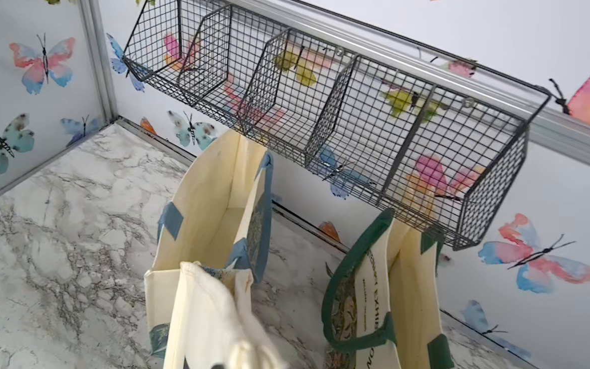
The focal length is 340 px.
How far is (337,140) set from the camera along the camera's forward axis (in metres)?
0.623

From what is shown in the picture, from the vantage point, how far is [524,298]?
62.8cm

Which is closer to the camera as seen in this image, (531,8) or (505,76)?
(531,8)

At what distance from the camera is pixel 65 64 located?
0.718 meters

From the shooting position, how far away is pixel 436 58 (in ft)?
1.619

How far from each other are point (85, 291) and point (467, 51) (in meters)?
0.685

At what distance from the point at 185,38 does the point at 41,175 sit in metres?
0.440

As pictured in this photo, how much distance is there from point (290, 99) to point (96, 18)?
505mm

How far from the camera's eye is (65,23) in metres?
0.679

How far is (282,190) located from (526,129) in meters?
0.444

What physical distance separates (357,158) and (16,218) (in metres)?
0.683

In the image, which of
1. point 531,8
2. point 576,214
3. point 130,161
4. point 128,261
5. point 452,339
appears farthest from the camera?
point 130,161

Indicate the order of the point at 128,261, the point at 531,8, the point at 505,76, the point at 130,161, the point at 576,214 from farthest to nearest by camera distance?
the point at 130,161 > the point at 128,261 > the point at 576,214 > the point at 505,76 > the point at 531,8

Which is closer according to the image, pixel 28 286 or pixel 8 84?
pixel 28 286

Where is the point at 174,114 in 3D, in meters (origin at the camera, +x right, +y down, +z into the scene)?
(-0.304, -0.162, 0.805)

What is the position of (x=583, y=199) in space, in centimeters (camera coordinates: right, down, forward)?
(37.0, 1.9, 50.9)

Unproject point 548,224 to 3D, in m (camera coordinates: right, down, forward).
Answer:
(0.354, 0.054, 0.547)

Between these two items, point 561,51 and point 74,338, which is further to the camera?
point 74,338

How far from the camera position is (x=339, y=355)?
556mm

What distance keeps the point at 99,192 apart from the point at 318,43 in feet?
1.785

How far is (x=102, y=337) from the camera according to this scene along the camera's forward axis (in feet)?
1.681

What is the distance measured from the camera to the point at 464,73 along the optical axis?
48.9 cm

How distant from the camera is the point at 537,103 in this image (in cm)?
47.2
